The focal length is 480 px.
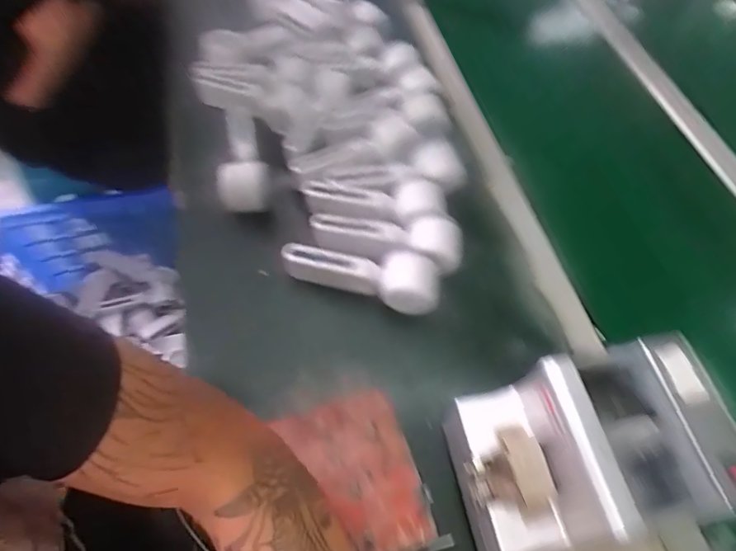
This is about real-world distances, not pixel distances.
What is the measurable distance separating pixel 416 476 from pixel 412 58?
543 mm

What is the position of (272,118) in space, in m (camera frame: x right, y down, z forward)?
(-0.126, -0.208, 0.641)

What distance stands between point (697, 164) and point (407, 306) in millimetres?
908

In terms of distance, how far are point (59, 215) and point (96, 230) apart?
3.15 inches

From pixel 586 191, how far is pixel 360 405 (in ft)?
3.025

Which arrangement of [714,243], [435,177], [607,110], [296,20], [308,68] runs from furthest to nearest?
[714,243] → [607,110] → [296,20] → [308,68] → [435,177]

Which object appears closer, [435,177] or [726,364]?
[435,177]

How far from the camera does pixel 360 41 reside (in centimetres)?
69.2

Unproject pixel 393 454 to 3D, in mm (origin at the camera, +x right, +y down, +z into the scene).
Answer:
(23, 159, 428)

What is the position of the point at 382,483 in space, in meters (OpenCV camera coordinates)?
(0.012, 0.180, 0.418)

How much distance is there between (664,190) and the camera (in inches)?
43.75

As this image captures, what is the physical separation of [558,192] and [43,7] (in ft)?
3.352

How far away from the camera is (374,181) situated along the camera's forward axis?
1.939 feet

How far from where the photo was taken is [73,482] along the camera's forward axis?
0.265 metres

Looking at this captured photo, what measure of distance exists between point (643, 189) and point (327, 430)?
3.333ft

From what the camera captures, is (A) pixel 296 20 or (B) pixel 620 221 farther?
(B) pixel 620 221

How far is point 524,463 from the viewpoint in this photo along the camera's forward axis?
1.239 ft

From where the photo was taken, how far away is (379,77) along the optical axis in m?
0.689

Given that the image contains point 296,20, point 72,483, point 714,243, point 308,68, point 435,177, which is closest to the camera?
point 72,483

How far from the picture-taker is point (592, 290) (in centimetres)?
127.6

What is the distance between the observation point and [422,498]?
413 mm

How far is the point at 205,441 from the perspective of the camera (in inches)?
11.71

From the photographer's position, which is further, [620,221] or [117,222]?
[620,221]
